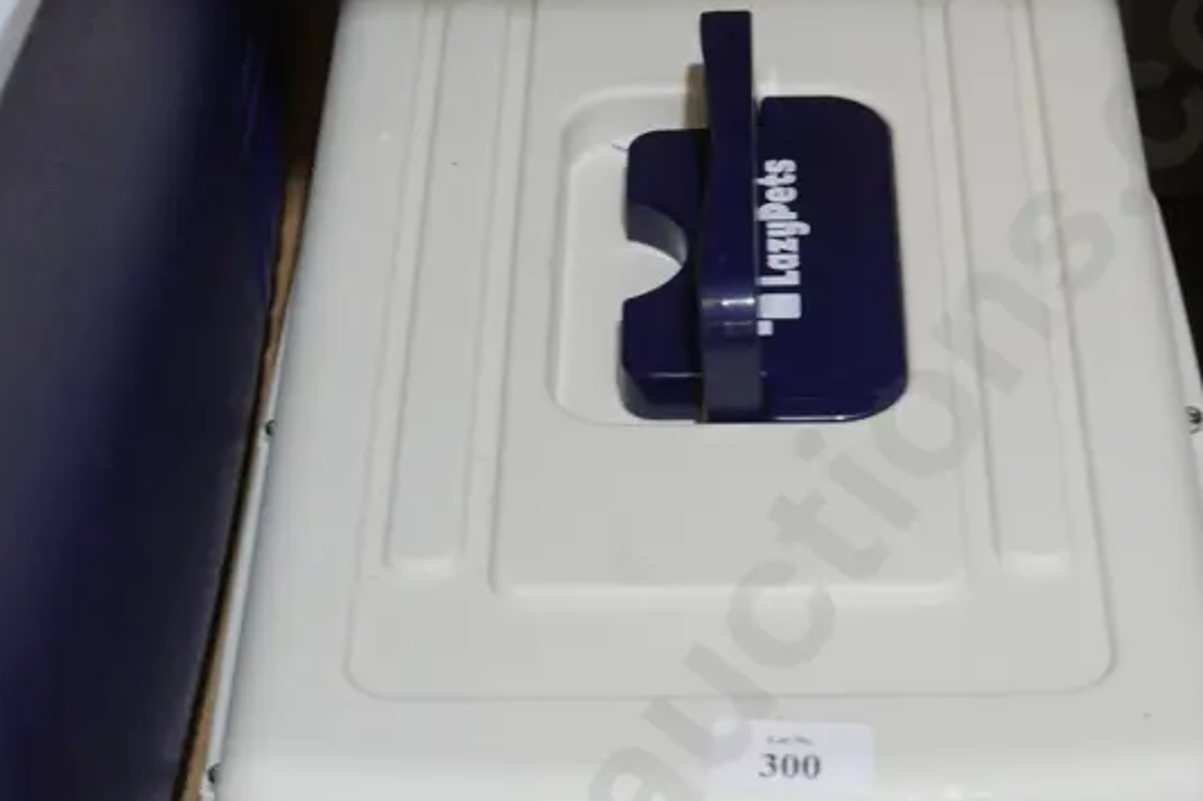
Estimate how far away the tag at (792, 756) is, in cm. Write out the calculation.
Edges: (717, 756), (874, 756)
Actual span ≈ 3.8 cm
Apparent span = 874 - 717 = 157 px
Focal length ≈ 2940 px
Distance = focal length × actual span / apparent span = 2940 × 3.8 / 157 = 71.2 cm
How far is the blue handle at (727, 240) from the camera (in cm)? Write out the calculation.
Edges: (722, 11), (730, 421)
Actual span ≈ 12.0 cm
Apparent span = √((730 - 722)² + (421 - 11)²) = 410 px
Distance = focal length × actual span / apparent span = 2940 × 12.0 / 410 = 86.0 cm
